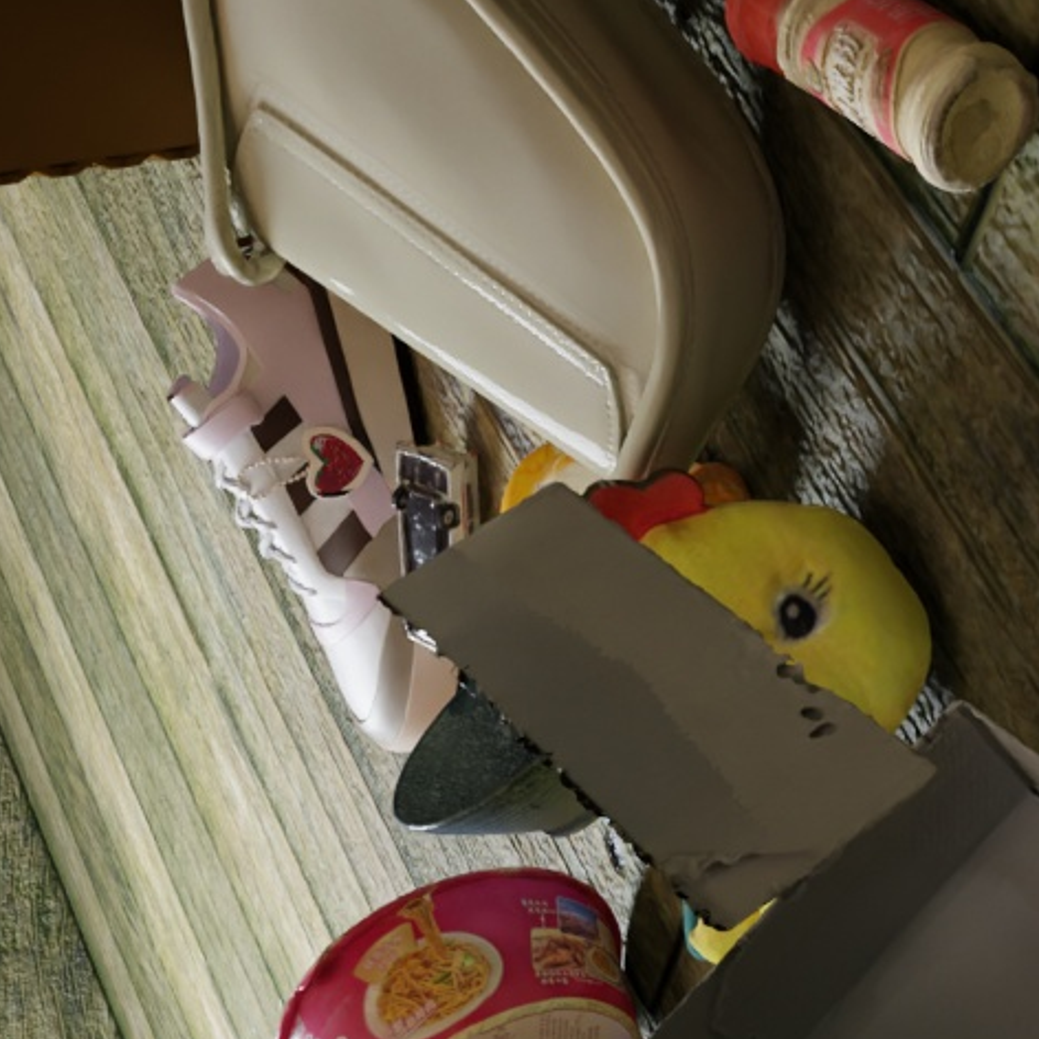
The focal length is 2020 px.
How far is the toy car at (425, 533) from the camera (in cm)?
101.6
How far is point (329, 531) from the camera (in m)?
1.009
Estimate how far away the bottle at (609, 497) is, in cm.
78.6
